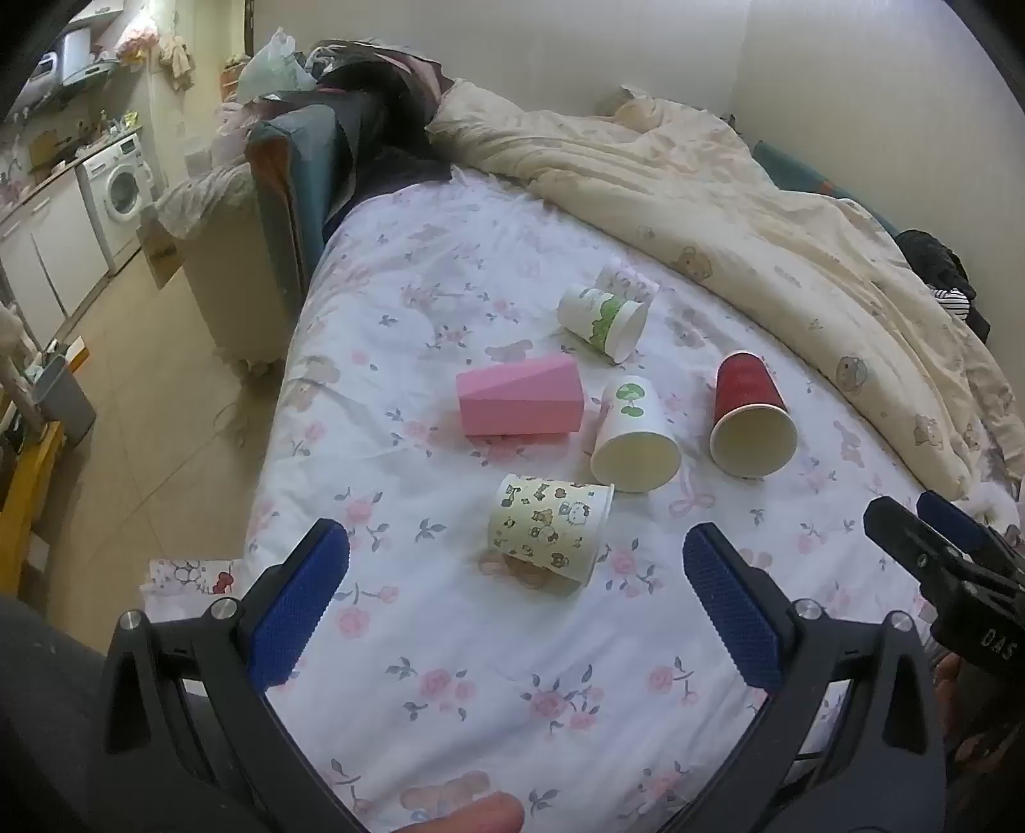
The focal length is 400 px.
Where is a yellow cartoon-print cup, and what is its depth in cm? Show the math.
Position in the image: (549, 534)
Edges: (492, 508), (602, 538)
Apparent span = √((602 − 492)² + (538 − 508)²) = 114 px
Actual span ≈ 6.9 cm
Depth = focal length × actual span ÷ apparent span = 400 × 6.9 ÷ 114 = 24.2 cm
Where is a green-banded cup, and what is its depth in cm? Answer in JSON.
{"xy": [604, 322], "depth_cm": 38.2}
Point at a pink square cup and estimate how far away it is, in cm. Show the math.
Position in the image: (521, 399)
Edges: (459, 407), (582, 391)
Apparent span = √((582 − 459)² + (407 − 391)²) = 124 px
Actual span ≈ 9.5 cm
Depth = focal length × actual span ÷ apparent span = 400 × 9.5 ÷ 124 = 30.6 cm
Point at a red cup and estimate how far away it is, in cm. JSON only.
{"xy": [750, 414], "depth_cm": 29.5}
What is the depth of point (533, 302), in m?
0.463
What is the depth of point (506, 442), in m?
0.328
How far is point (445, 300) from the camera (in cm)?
44.1
